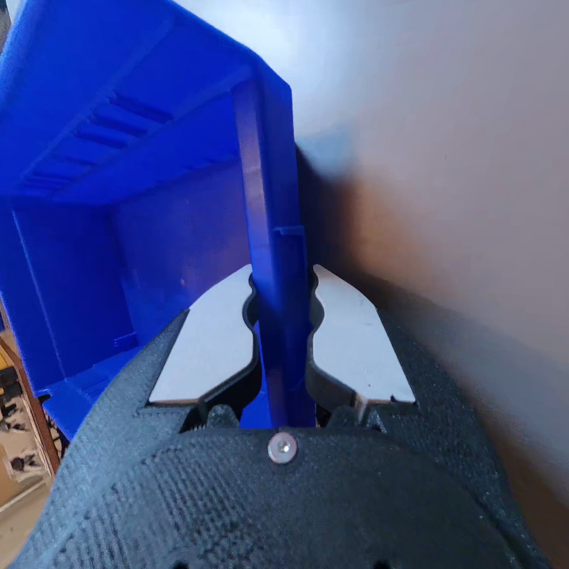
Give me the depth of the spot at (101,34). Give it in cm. 7.5 cm
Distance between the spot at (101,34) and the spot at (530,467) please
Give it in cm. 23.9 cm
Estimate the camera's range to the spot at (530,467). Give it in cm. 11.1 cm
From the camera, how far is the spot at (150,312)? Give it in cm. 27.6 cm
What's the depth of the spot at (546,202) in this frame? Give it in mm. 90 mm
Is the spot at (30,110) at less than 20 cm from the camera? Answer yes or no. yes
